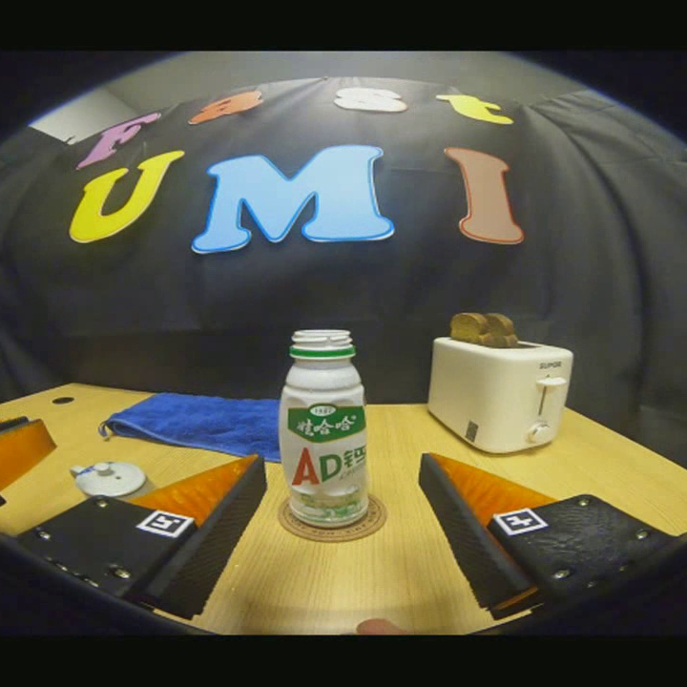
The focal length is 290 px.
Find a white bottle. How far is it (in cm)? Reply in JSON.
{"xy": [322, 439], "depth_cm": 17.6}
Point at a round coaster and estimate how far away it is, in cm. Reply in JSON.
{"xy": [333, 532], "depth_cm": 19.5}
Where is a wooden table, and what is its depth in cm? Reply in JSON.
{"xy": [380, 572], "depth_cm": 14.6}
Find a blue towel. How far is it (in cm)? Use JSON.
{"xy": [198, 420], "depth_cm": 38.1}
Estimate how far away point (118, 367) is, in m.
0.588
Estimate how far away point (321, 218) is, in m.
0.430
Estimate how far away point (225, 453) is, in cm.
33.4
